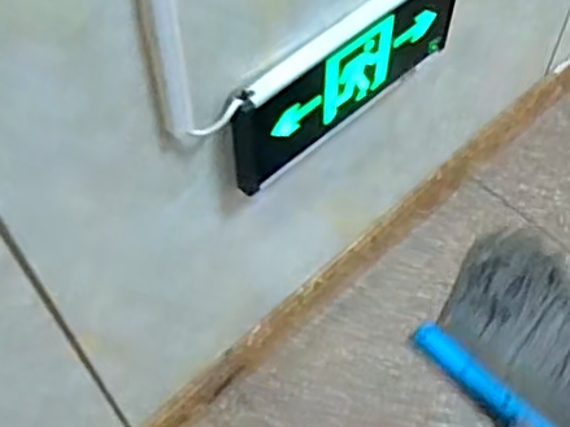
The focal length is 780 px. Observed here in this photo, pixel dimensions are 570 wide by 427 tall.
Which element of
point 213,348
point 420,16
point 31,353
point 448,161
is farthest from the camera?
point 448,161

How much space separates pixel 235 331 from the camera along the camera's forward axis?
1.128 metres

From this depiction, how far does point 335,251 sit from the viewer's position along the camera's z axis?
124.1 cm

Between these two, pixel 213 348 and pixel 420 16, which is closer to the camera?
pixel 420 16

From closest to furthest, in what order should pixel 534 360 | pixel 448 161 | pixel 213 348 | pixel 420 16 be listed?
1. pixel 420 16
2. pixel 213 348
3. pixel 534 360
4. pixel 448 161

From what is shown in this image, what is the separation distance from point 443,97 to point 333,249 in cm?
28.8

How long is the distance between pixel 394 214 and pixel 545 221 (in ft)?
1.001

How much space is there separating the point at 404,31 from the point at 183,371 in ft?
1.778

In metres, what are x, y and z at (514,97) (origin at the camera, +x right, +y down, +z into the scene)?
(0.424, -0.213, 1.425)

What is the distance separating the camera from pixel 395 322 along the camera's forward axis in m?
1.298

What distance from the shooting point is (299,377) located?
126.4 cm

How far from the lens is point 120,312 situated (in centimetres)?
86.4

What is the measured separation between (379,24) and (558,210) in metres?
0.739

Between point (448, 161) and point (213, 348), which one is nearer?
point (213, 348)

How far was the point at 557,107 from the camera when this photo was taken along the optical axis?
156.6cm

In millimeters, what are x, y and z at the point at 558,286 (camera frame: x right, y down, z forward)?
(469, 124, 1307)

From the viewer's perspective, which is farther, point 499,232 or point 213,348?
point 499,232

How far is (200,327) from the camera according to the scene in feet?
3.388

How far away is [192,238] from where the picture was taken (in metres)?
0.881

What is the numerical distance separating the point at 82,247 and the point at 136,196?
0.225ft

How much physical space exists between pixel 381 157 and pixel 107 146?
1.833 feet

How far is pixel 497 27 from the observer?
1139 millimetres

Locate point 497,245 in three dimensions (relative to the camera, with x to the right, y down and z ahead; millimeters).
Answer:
(378, 58, 1364)
